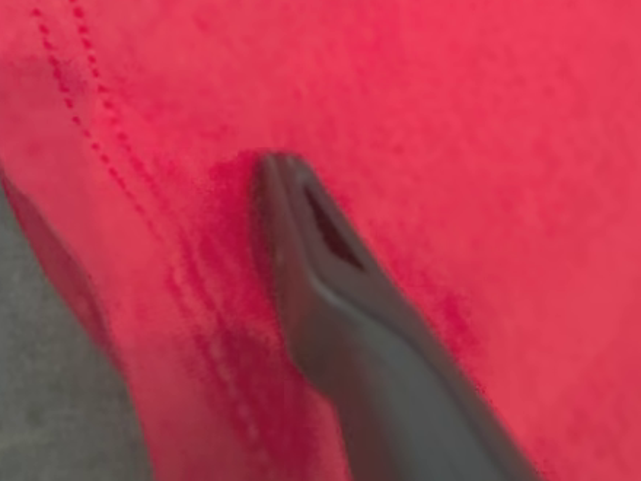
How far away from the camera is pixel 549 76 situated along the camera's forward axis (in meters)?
0.110

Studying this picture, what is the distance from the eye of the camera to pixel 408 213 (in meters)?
0.103

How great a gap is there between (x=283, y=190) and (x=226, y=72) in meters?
0.017

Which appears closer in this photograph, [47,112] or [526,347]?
[47,112]

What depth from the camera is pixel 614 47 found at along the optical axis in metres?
0.114

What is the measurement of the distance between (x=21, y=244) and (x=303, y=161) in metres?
0.038

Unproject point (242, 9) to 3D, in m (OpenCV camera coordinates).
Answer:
(-0.009, -0.030, 0.092)

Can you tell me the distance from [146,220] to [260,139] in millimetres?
18

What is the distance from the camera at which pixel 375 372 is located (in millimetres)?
76

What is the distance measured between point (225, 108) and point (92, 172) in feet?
0.063

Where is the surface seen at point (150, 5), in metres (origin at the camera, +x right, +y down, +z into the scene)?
(-0.020, -0.030, 0.087)

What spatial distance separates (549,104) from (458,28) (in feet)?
0.056

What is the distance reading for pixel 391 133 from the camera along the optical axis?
0.331 ft

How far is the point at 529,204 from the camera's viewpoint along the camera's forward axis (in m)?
0.110

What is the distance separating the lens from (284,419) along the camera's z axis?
0.101 meters

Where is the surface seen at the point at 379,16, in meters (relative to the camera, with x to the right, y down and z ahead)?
(0.008, -0.030, 0.099)

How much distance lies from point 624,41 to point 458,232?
0.038m

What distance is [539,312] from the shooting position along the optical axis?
0.113 m

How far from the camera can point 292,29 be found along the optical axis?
9.4 centimetres
